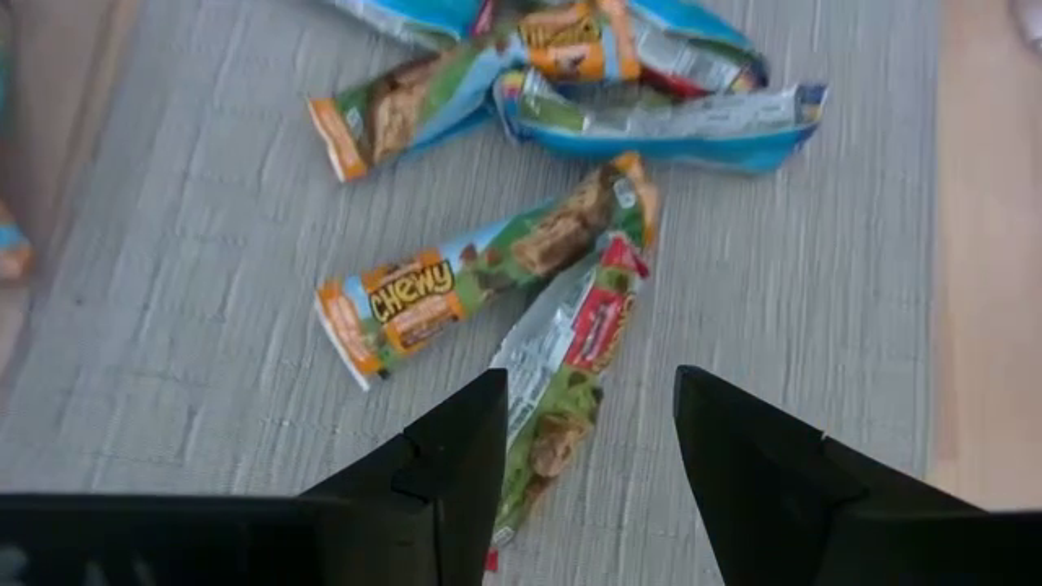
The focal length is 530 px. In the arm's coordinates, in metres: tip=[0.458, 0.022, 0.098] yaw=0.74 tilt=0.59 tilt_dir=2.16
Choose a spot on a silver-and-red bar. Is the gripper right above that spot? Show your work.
Silver-and-red bar: pixel (570, 367)
Where the gripper would land: (529, 405)
Error right in the image ≈ 0.015 m
Error up in the image ≈ 0.013 m
Image right, in the arm's axes = (cos(yaw), sin(yaw)) = (cos(0.74), sin(0.74)) = (0.738, 0.674)
Image up, in the arm's axes = (-sin(yaw), cos(yaw)) = (-0.674, 0.738)
Move = error right × image right + error up × image up = 0.015 × (0.738, 0.674) + 0.013 × (-0.674, 0.738) = (0.002, 0.020) m
New position = tip + move = (0.458, 0.022) + (0.002, 0.020) = (0.460, 0.042) m
Length of the move = √(0.002² + 0.020²) = 0.02010 m
Lined up (within 0.02 m)? 0.02010 ≥ 0.02, so no
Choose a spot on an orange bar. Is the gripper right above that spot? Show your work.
Orange bar: pixel (474, 277)
Where the gripper would land: (529, 405)
Error right in the image ≈ -0.021 m
Error up in the image ≈ 0.045 m
Image right, in the arm's axes = (cos(yaw), sin(yaw)) = (cos(0.74), sin(0.74)) = (0.738, 0.674)
Image up, in the arm's axes = (-sin(yaw), cos(yaw)) = (-0.674, 0.738)
Move = error right × image right + error up × image up = -0.021 × (0.738, 0.674) + 0.045 × (-0.674, 0.738) = (-0.046, 0.019) m
New position = tip + move = (0.458, 0.022) + (-0.046, 0.019) = (0.412, 0.041) m
Length of the move = √((-0.046)² + 0.019²) = 0.050 m
Lined up (within 0.02 m)? 0.050 ≥ 0.02, so no
